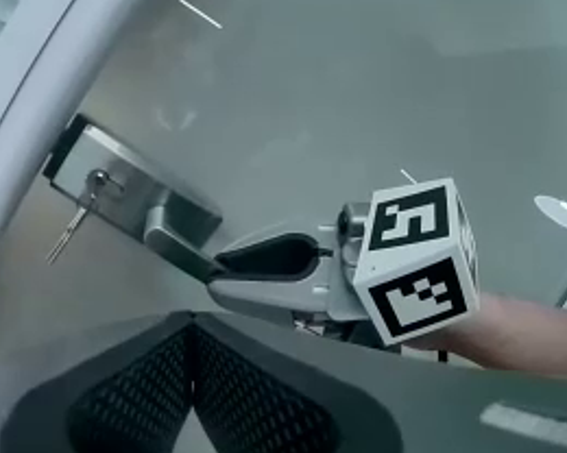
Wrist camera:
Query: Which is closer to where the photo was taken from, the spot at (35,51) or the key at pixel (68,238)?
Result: spot at (35,51)
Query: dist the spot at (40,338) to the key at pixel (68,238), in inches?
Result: 5.7
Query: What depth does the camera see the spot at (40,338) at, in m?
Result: 0.311
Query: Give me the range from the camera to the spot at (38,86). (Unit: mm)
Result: 180
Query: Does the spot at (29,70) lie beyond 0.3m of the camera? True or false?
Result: false
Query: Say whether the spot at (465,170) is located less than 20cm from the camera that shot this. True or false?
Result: false
